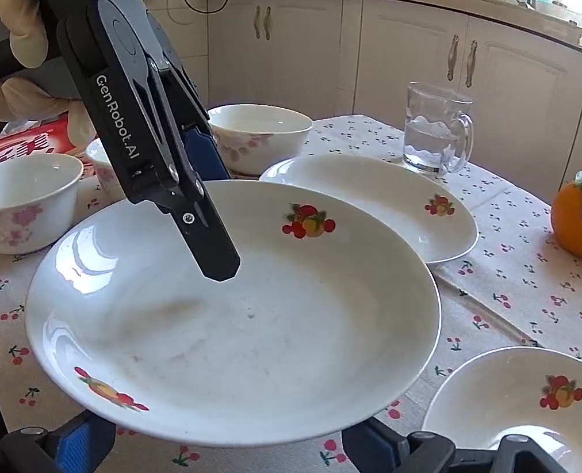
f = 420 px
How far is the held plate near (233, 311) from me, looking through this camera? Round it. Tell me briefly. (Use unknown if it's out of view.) Approximately 18 centimeters.
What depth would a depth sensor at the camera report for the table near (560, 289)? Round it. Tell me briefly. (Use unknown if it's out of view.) Its depth is about 33 centimeters.
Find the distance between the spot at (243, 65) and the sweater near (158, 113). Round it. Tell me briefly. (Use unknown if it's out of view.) unknown
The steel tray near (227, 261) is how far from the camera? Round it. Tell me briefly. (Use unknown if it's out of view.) unknown
